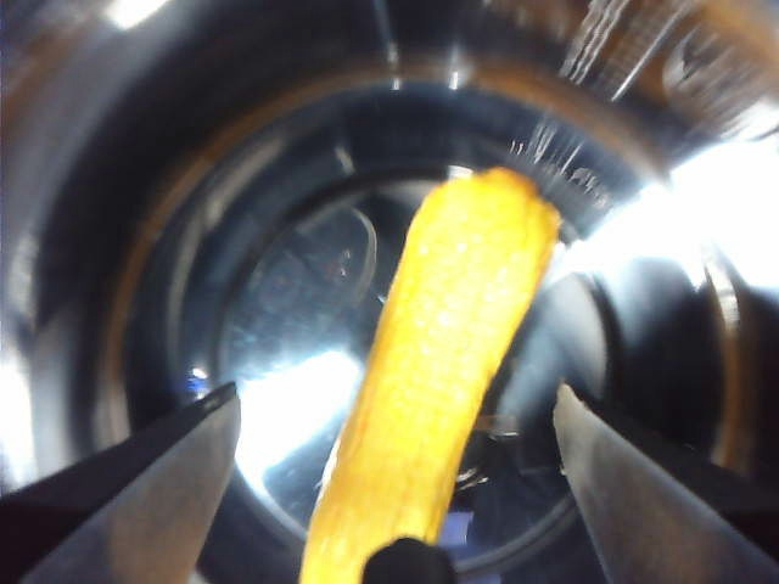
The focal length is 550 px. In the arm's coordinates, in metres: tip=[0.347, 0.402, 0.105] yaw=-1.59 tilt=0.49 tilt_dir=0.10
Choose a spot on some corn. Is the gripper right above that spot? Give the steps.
Corn: pixel (446, 365)
Going straight down, the gripper lands at: (398, 396)
Gap right in the image ≈ 0.011 m
Gap up in the image ≈ 0.007 m
Image right, in the arm's axes = (cos(yaw), sin(yaw)) = (cos(-1.59), sin(-1.59)) = (-0.019, -1.000)
Image up, in the arm's axes = (-sin(yaw), cos(yaw)) = (1.000, -0.019)
Move = gap right * image right + gap up * image up = 0.011 * (-0.019, -1.000) + 0.007 * (1.000, -0.019) = (0.007, -0.011) m
Target = tip + move = (0.347, 0.402) + (0.007, -0.011) = (0.354, 0.391) m
Length of the move = sqrt(0.007^2 + (-0.011)^2) = 0.013 m
Lined up (within 0.02 m)? 0.013 < 0.02, so yes
